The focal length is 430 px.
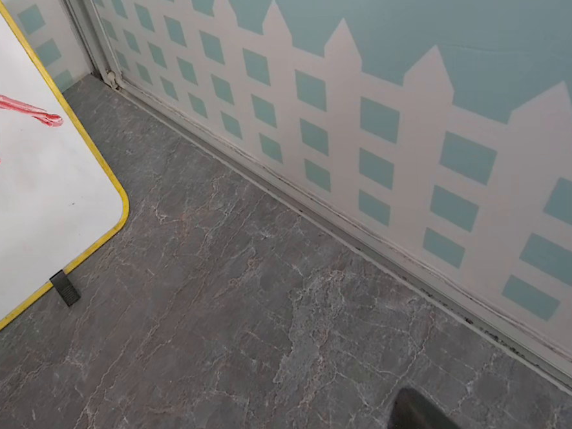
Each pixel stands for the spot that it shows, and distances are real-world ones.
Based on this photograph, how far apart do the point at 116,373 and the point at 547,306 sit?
31.6cm

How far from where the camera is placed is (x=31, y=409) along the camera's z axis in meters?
0.314

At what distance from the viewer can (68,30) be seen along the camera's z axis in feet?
1.859

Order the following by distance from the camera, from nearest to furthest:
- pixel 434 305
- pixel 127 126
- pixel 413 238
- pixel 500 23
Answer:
pixel 500 23 < pixel 434 305 < pixel 413 238 < pixel 127 126

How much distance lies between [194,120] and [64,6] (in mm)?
246

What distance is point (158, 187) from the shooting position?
44.3 centimetres

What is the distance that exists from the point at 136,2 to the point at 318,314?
1.243 feet

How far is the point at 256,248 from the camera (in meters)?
0.392

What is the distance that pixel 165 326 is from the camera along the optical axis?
35.2 cm

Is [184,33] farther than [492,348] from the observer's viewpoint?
Yes

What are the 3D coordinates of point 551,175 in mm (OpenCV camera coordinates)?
(142, -22, 286)

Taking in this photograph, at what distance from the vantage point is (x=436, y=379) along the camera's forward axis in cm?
32.7

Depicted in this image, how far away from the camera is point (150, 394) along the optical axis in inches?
12.62

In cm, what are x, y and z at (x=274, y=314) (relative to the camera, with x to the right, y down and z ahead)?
(-1.3, 7.3, 35.6)

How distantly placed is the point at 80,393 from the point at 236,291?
0.144 metres

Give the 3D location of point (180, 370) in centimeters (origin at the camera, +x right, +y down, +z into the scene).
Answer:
(-8.2, 11.1, 33.1)

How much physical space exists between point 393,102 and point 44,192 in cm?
28.9

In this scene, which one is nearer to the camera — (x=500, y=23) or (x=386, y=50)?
(x=500, y=23)

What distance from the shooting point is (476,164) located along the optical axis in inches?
12.40

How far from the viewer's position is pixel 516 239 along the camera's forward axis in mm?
337

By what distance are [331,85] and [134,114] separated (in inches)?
11.14

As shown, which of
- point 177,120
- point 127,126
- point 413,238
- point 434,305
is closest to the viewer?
point 434,305

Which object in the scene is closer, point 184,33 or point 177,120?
point 184,33
